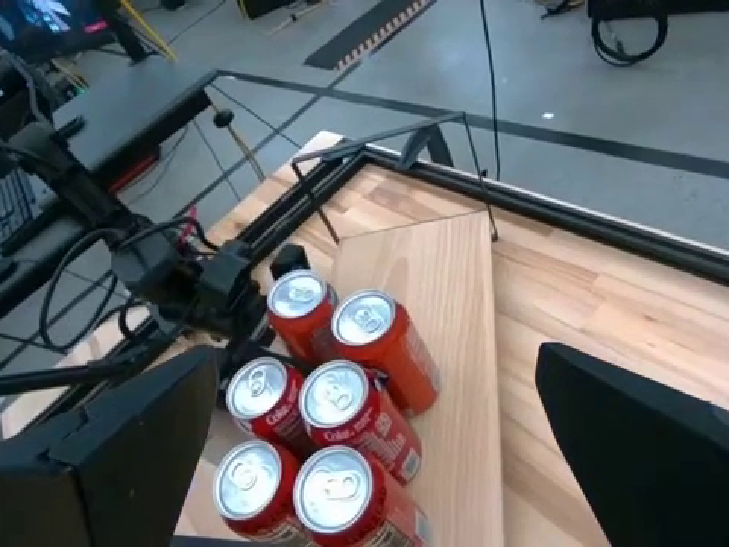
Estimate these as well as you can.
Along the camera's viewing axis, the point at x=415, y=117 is 245.7 cm out.
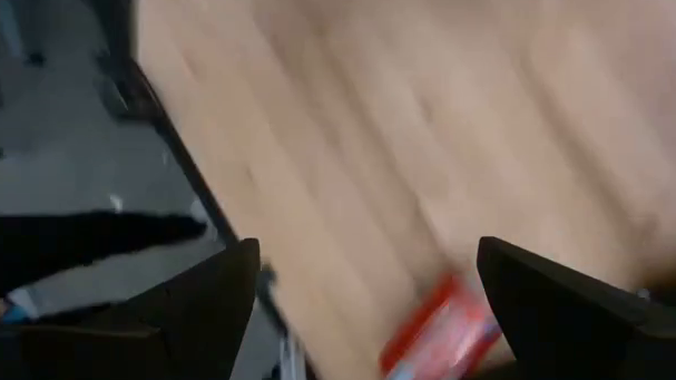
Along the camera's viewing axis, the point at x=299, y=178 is 37.6 cm out.
